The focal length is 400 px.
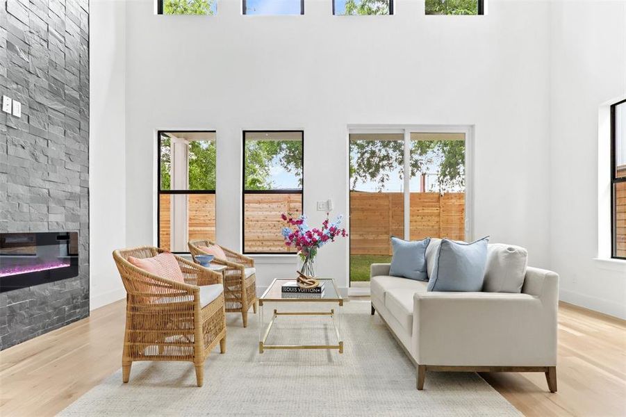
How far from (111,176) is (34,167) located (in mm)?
1551

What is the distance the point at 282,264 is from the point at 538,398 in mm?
3582

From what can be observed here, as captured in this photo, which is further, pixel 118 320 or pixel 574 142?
pixel 574 142

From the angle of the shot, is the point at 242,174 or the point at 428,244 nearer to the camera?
the point at 428,244

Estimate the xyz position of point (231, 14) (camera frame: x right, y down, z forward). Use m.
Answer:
(-1.10, -2.63, 5.45)

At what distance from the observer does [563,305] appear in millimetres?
4770

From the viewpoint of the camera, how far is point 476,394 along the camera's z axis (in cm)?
229

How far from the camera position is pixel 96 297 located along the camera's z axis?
4.61m

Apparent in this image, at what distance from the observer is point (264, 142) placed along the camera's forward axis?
217 inches

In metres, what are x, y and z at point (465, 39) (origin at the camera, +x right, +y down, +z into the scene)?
(2.05, -2.27, 5.42)

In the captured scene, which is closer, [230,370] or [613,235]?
[230,370]

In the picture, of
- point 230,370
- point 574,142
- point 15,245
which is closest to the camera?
point 230,370

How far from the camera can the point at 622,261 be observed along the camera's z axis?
4.09 m

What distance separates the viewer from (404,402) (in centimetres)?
219

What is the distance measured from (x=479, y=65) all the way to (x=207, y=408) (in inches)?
207

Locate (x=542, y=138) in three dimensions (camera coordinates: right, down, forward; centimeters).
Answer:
(308, -94, 539)

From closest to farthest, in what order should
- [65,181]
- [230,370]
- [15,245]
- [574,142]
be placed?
[230,370] < [15,245] < [65,181] < [574,142]

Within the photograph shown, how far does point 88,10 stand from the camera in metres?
4.45

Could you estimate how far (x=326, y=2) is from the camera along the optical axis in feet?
17.8

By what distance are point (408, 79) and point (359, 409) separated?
443cm

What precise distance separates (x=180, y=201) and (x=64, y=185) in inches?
67.8

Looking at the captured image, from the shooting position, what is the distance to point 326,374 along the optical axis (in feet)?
8.46

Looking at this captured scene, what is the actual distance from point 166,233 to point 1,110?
8.78ft
